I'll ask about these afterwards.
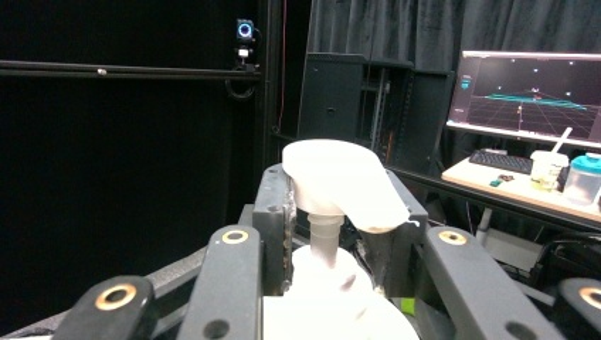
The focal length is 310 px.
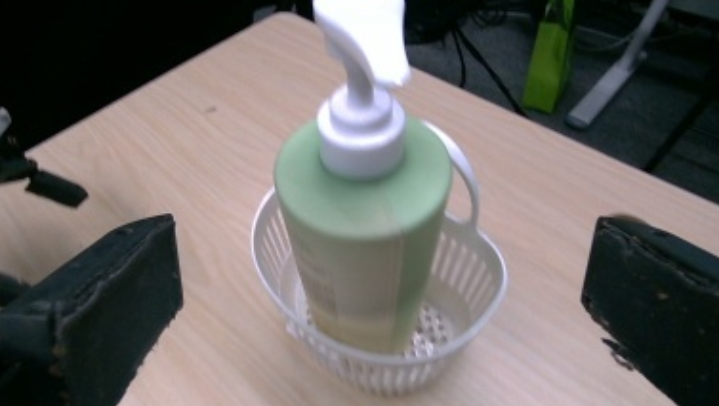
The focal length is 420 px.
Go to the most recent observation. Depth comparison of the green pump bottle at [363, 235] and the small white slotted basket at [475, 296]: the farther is the small white slotted basket.
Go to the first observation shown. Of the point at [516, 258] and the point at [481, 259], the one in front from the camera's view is the point at [481, 259].
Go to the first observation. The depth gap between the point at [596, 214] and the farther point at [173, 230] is 2 feet.
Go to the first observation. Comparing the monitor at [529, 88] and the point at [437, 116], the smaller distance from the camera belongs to the monitor at [529, 88].
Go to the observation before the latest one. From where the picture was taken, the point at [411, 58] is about 6 feet away.
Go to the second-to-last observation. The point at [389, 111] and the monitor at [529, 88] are 3 feet apart.
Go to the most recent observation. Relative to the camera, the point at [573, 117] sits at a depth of 4 feet.
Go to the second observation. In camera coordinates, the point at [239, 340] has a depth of 1 foot.
